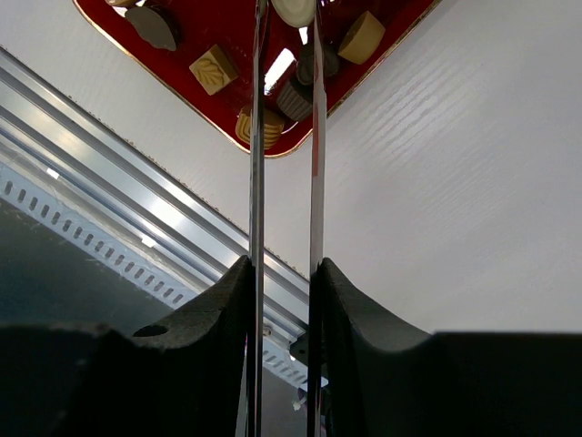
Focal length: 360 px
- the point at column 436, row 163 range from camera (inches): 9.6
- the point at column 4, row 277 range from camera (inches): 14.7
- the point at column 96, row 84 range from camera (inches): 9.7
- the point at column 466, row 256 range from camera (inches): 11.1
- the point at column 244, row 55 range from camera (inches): 8.7
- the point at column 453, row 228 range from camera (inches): 10.6
